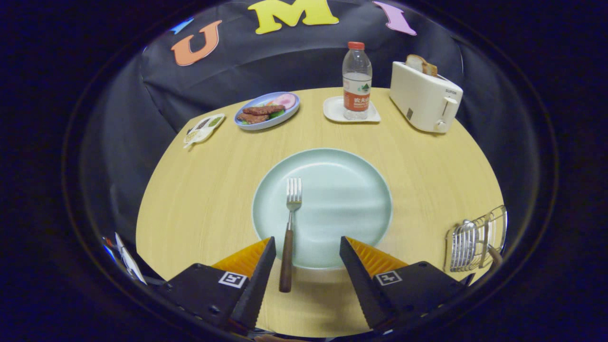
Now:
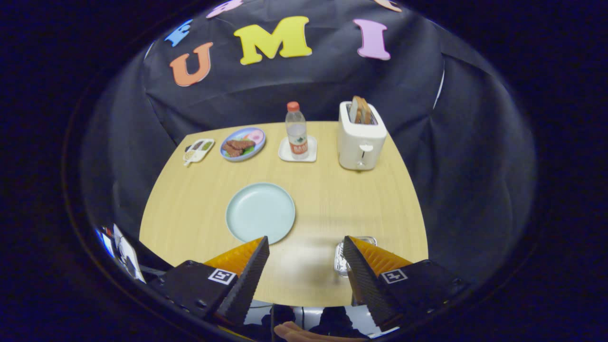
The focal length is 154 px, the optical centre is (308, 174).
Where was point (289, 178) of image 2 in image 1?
[353, 143]
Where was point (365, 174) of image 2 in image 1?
[443, 138]
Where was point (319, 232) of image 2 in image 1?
[423, 219]
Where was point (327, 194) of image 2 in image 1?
[414, 163]
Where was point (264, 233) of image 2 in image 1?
[336, 239]
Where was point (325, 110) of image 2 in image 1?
hidden
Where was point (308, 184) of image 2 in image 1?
[384, 150]
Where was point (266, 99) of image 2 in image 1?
[289, 67]
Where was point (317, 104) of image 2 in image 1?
hidden
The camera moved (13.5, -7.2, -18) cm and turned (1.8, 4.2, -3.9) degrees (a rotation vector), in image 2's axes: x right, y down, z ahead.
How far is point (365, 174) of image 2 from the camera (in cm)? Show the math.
Same point in image 1: (443, 138)
Lens distortion: too large to triangulate
Estimated depth ≈ 47.8 cm
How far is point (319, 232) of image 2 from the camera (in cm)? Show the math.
Same point in image 1: (423, 219)
Lens distortion: too large to triangulate
Estimated depth ≈ 37.1 cm
